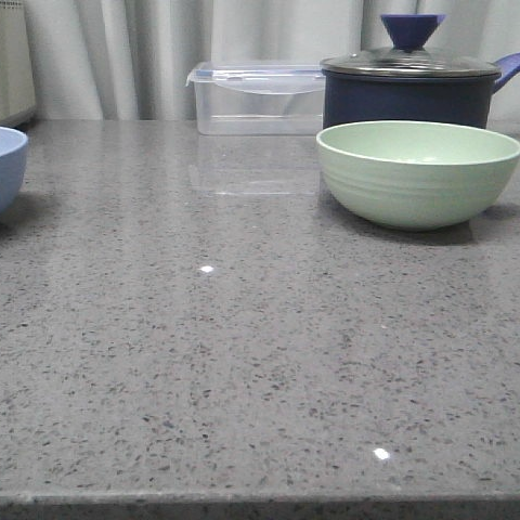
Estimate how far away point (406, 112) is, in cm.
47.6
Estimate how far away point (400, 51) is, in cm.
51.8
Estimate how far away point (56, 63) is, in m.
0.716
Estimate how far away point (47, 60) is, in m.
0.715
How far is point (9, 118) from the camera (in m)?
0.607
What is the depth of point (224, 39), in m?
0.724
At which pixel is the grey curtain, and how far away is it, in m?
(64, 59), 0.716 m
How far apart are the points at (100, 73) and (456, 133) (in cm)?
57.0
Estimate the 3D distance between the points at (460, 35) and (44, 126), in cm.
59.5
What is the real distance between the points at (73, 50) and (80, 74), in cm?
3.1
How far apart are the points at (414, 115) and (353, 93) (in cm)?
6.0
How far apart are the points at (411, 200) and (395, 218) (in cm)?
1.7
